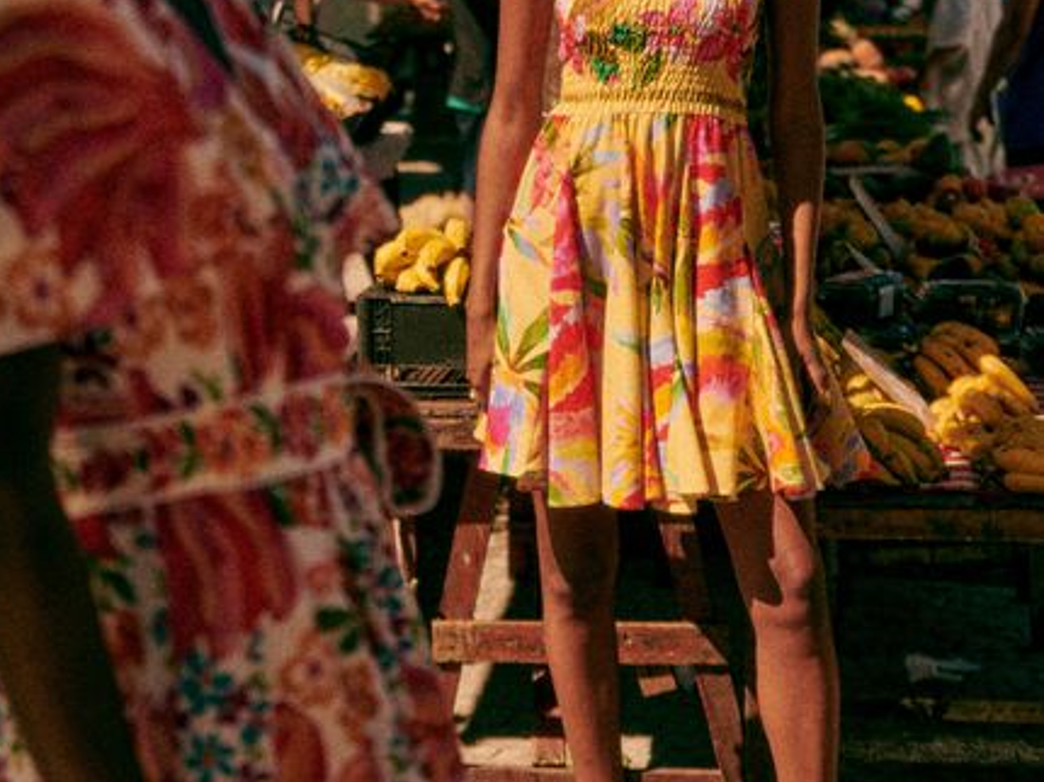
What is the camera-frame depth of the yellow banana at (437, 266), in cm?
484.4
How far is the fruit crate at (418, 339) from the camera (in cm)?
447.7
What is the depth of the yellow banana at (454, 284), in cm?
471.5
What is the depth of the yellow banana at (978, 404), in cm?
454.3
